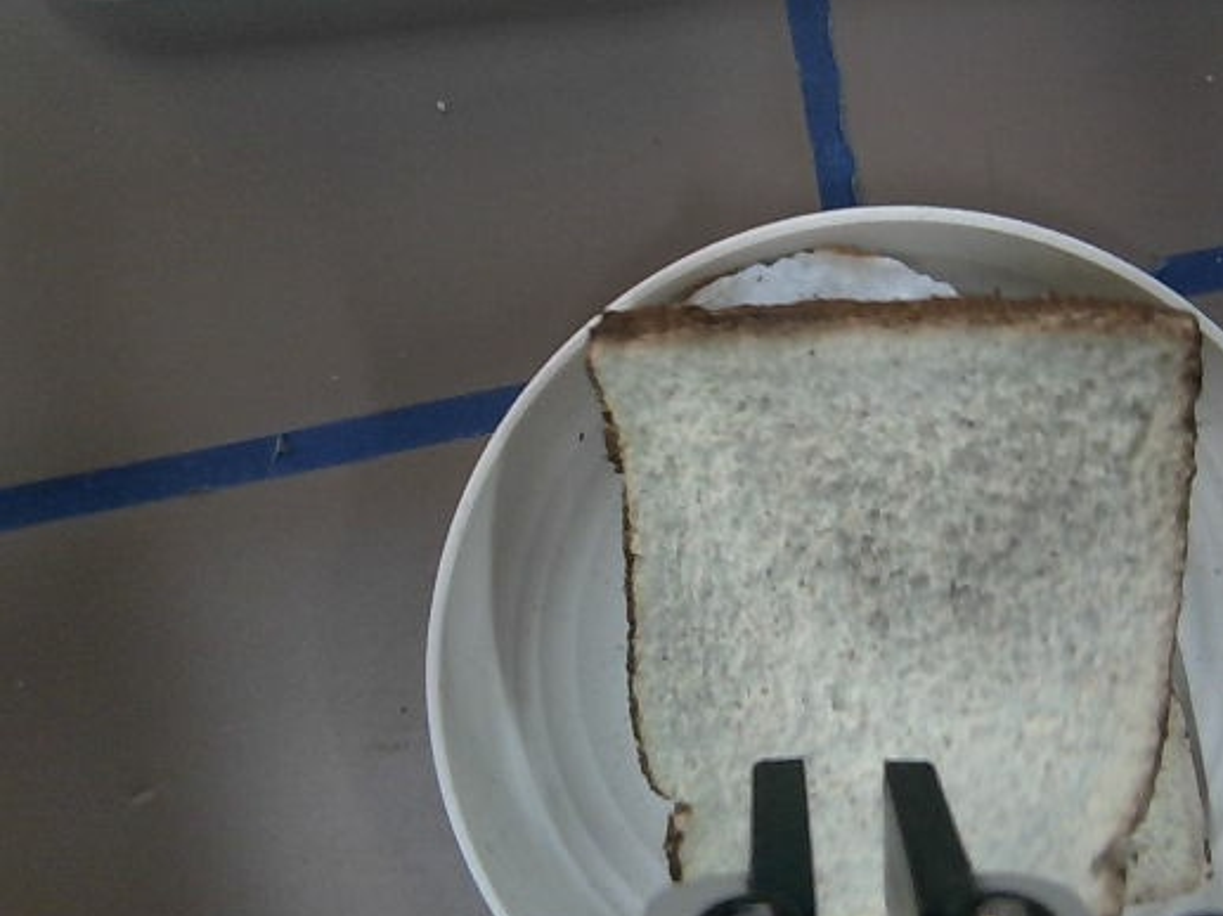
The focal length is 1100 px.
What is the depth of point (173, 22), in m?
0.250
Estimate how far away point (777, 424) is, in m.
0.201
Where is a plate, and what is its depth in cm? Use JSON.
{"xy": [554, 810], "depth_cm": 24.7}
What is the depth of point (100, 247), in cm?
25.3
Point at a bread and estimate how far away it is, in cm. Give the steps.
Pixel: (907, 514)
Endpoints: (632, 640), (1174, 631)
Apparent span = sqrt((1174 - 632)**2 + (640 - 631)**2) = 542 px
True span ~ 10.3 cm
Depth = focal length * true span / apparent span = 1100 * 10.3 / 542 = 20.9 cm
